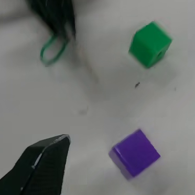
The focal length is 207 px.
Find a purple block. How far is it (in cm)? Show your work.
Pixel: (135, 152)
Edges: (122, 139), (144, 169)
Apparent size = sqrt((144 - 122)^2 + (169 - 139)^2) = 37 px
Actual size: about 2.8 cm
Distance from the camera = focal length * actual size / apparent size = 207 * 2.8 / 37 = 15.7 cm
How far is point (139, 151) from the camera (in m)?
0.159
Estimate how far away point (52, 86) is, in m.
0.196
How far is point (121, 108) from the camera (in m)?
0.199
